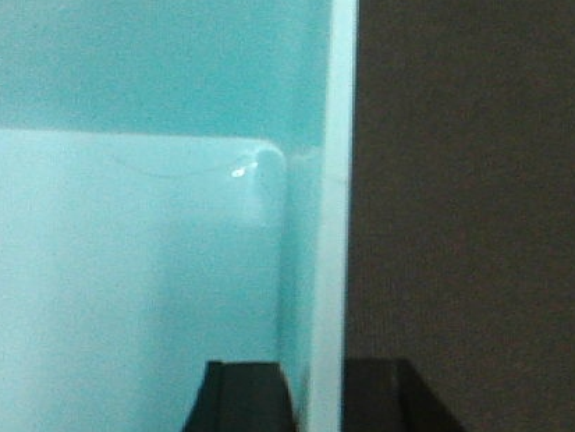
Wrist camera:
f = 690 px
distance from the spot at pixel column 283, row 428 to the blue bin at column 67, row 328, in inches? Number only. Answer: 4.8
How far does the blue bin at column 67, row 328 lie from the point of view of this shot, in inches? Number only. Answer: 7.9
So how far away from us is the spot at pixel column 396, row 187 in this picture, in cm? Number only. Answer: 38.3
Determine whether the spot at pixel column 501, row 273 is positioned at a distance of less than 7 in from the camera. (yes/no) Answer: no
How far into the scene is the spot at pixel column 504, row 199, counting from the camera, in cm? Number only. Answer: 38.0
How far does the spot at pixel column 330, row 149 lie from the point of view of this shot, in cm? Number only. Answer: 11.0
